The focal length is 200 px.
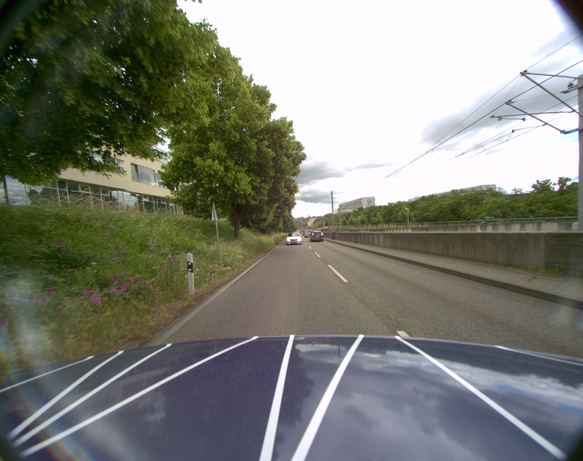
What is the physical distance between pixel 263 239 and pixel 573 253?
2167 centimetres

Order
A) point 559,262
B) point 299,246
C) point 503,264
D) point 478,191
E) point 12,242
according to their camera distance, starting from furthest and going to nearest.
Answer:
point 478,191 > point 299,246 > point 503,264 > point 559,262 > point 12,242

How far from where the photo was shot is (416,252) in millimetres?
10724

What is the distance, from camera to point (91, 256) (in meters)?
4.74

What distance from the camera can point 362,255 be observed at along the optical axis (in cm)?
1306

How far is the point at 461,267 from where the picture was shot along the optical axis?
7.30 m

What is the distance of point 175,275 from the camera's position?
5681 mm

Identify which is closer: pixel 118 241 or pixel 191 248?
pixel 118 241

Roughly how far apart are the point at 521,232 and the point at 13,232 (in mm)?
25905

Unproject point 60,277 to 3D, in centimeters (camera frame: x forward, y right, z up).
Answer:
(450, -511, -98)

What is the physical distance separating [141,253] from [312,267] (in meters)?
6.86

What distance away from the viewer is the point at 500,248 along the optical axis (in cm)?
637

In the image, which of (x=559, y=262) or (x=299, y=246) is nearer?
(x=559, y=262)

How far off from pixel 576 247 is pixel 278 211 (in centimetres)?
2606

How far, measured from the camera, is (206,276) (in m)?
7.17

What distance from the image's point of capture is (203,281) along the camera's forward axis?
21.7 ft

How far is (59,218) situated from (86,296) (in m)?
4.79

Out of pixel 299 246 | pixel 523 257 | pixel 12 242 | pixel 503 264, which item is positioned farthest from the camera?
pixel 299 246

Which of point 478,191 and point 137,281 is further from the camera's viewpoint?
point 478,191

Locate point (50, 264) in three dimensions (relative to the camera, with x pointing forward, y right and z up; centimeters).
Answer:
(434, -514, -68)

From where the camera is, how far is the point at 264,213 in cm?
1474

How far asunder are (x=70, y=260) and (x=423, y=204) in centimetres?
8242

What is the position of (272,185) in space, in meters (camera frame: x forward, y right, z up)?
(15.21, -1.48, 3.51)
